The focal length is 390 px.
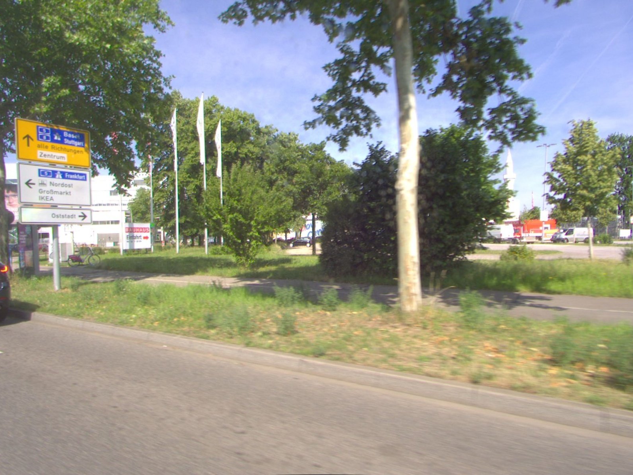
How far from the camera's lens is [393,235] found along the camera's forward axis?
12.9 m

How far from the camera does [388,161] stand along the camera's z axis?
13.4 m

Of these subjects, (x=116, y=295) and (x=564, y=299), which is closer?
(x=564, y=299)

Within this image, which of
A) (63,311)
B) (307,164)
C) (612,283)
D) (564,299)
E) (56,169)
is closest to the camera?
(63,311)

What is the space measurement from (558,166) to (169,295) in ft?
57.6

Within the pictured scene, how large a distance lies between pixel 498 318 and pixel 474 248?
20.7ft

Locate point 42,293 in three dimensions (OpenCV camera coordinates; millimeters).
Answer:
(-7837, 1525, 11126)

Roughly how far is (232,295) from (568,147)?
54.1ft

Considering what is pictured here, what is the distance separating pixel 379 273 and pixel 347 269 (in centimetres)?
136

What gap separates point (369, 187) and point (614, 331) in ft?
28.5

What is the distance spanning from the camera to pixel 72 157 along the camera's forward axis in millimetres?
12295

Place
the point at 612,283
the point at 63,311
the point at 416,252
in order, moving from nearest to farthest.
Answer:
the point at 416,252 → the point at 63,311 → the point at 612,283

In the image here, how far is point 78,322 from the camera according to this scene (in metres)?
7.44

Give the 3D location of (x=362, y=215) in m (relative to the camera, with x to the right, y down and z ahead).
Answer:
(1.66, -0.74, 14.10)

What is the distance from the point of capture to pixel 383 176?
1313 cm

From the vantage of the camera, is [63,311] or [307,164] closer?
[63,311]

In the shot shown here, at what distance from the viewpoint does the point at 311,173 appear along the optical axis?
924 inches

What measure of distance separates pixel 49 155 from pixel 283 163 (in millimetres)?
14766

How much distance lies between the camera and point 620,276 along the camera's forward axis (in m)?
10.5

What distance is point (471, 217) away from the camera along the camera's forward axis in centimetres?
1300

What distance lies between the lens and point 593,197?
54.2 feet

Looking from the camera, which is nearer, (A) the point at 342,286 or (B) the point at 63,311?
(B) the point at 63,311

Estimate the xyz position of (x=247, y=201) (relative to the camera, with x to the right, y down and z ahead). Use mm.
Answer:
(-3166, -1600, 17994)
